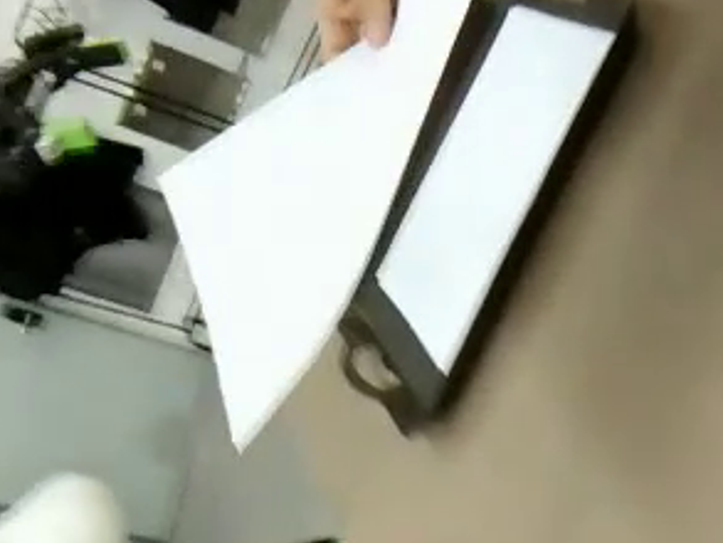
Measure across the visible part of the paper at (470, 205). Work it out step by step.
Physical size ≈ 30.3 cm
Edge pixels: (410, 327), (563, 20)
Size in the image = √((563 − 410)² + (327 − 20)²) = 343 px
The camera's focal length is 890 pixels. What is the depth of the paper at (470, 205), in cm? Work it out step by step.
Depth = focal length × physical size ÷ size in the image = 890 × 30.3 ÷ 343 = 78.6 cm
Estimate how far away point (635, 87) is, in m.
0.61
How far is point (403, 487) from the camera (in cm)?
75.3
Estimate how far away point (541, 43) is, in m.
0.73
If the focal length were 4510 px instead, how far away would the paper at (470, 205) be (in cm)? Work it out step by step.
Depth = focal length × physical size ÷ size in the image = 4510 × 30.3 ÷ 343 = 398.4 cm
